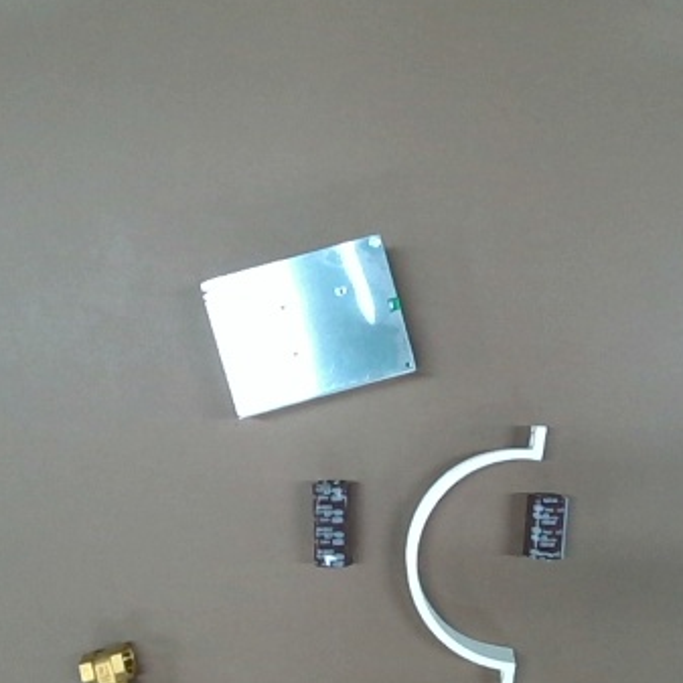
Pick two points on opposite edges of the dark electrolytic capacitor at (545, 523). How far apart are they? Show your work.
Real span ≈ 4.7 cm
Edges: (543, 558), (548, 493)
Apparent span = √((548 - 543)² + (558 - 493)²) = 65 px
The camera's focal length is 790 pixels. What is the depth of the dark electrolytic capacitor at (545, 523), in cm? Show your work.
Distance = focal length × real span / apparent span = 790 × 4.7 / 65 = 57.1 cm
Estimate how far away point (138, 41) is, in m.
0.569
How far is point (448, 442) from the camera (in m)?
0.595
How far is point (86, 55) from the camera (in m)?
0.568
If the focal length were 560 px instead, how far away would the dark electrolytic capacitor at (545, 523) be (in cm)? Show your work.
Distance = focal length × real span / apparent span = 560 × 4.7 / 65 = 40.5 cm
